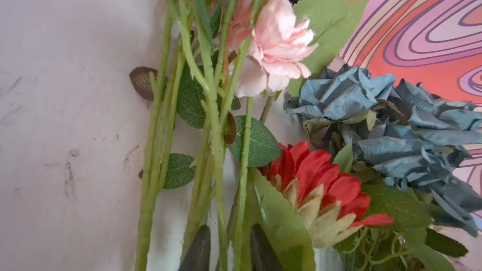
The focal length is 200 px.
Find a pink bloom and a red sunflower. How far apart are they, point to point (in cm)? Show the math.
Pink bloom: pixel (276, 44), depth ≈ 10.4 cm
Red sunflower: pixel (321, 184), depth ≈ 11.3 cm
Difference across the image ≈ 7.7 cm
Depth difference = 11.3 - 10.4 = 0.9 cm
Straight-line distance = √(difference across the image² + depth difference²) = √(7.7² + 0.9²) = 7.8 cm
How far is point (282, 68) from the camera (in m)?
0.114
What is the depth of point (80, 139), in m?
0.099
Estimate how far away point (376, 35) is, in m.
0.316
